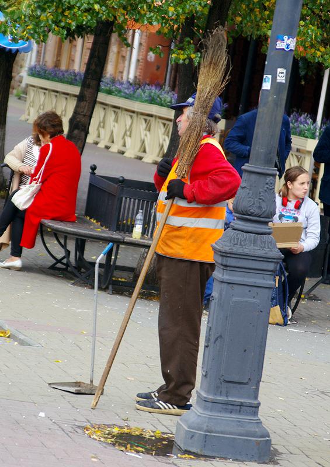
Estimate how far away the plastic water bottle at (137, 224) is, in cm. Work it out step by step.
Edge pixels: (140, 209), (136, 239)
True size ≈ 29.4 cm
Apparent size = sqrt((140 - 136)^2 + (239 - 209)^2) = 30 px
Focal length ≈ 1800 px
Depth = focal length * true size / apparent size = 1800 * 29.4 / 30 = 1764.0 cm
